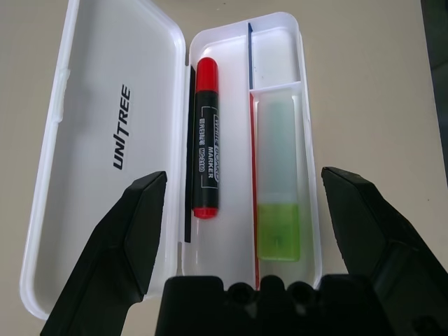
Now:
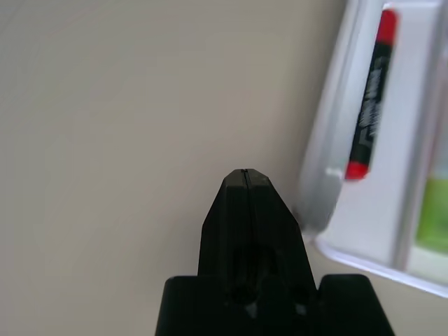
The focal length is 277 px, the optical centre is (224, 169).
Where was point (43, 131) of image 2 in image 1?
out of view
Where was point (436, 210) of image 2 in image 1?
[265, 230]
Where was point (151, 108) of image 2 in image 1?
hidden
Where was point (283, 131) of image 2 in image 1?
hidden
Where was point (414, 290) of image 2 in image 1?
hidden
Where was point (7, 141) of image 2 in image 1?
out of view
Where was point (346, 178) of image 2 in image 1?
[202, 219]
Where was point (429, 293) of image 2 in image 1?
hidden
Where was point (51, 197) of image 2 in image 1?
out of view
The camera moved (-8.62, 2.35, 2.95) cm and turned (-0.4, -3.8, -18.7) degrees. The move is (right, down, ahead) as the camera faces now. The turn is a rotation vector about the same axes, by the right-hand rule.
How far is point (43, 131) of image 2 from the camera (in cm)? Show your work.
Same point in image 1: out of view, so can't triangulate
Depth by eye ≈ 25.2 cm
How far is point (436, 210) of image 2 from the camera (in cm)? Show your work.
Same point in image 1: (265, 230)
Lens distortion: small
With the camera's turn undone = (265, 230) rotated by (0.4, 3.8, 18.7) degrees = (262, 242)
Disparity in x = 262 - 436 = -174 px
Pixels from centre = 262 - 224 = 38 px
Depth = (focal length · move right - pixels from centre · move ahead) / disparity = (277 · (-8.62) - 38 · 2.95) / (-174) = (-2387.74 - 112.1) / (-174) = -2499.84 / (-174) = 14.4 cm
